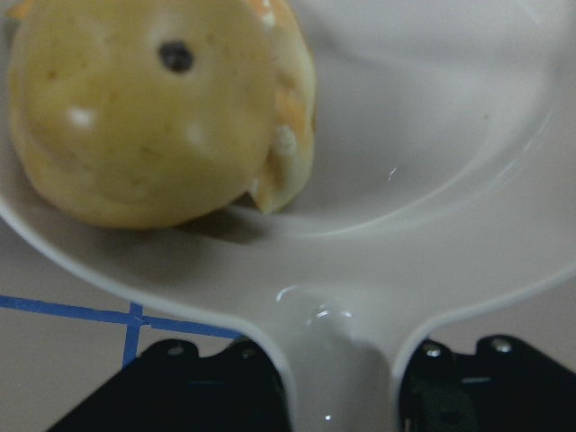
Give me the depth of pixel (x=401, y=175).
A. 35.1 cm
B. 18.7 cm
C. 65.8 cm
B.
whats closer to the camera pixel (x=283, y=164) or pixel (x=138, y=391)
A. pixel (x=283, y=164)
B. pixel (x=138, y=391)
B.
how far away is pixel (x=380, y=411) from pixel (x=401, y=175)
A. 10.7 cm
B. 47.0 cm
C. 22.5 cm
A.
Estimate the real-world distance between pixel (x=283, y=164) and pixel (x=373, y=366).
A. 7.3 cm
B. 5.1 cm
A.
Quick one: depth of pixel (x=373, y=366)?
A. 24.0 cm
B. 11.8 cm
B.
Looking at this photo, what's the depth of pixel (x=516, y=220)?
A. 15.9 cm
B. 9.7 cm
A.
